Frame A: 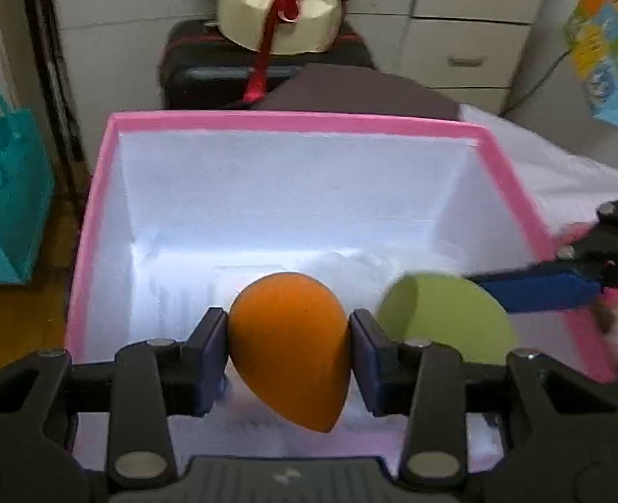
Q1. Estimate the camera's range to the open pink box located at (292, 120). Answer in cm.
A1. 24.5 cm.

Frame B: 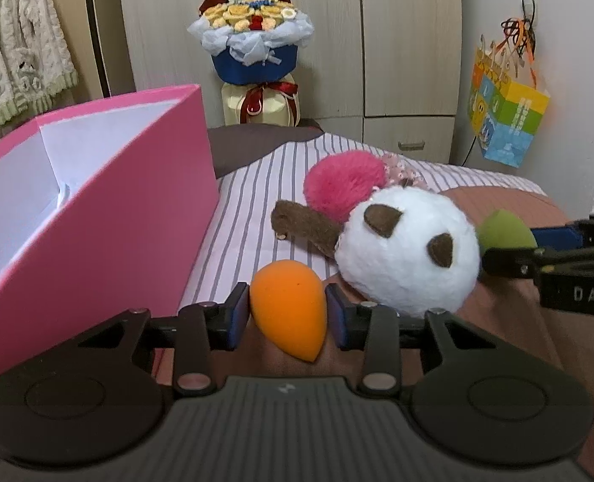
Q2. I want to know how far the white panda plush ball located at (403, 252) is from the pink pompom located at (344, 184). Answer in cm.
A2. 7.1 cm.

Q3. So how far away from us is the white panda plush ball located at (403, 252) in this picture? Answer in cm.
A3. 14.8 cm.

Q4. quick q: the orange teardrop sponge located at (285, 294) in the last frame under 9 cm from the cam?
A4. No.

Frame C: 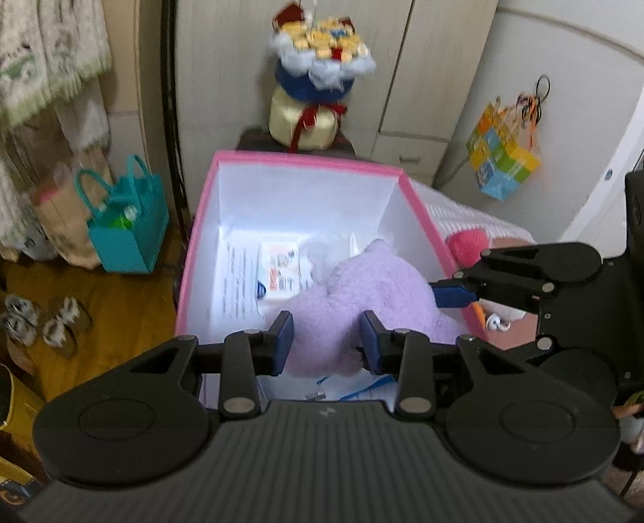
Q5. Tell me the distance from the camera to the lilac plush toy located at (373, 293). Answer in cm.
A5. 16.0 cm.

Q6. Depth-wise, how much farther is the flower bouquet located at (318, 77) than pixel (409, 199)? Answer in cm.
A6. 27.9 cm.

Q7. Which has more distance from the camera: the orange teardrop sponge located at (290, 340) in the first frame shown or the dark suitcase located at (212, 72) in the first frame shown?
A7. The dark suitcase.

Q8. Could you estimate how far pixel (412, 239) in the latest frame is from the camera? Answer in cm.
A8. 29.9 cm.

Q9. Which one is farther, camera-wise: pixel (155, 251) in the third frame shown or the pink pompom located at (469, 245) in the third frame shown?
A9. Pixel (155, 251) in the third frame shown.

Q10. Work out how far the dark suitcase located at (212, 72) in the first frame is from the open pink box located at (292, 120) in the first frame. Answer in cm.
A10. 53.5 cm.

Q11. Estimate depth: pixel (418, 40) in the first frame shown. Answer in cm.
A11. 100.6 cm.

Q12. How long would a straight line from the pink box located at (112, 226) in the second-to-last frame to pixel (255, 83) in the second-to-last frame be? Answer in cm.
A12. 62.7 cm.

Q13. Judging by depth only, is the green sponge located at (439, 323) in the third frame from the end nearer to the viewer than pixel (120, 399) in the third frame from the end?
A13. No.

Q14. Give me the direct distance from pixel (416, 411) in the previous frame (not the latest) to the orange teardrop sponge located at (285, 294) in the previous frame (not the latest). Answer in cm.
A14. 9.1 cm.

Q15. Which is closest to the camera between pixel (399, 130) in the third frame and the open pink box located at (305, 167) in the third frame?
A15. The open pink box located at (305, 167) in the third frame.

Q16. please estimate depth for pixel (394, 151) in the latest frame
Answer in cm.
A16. 113.5 cm.

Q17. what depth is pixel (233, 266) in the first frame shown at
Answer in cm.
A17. 31.0 cm.

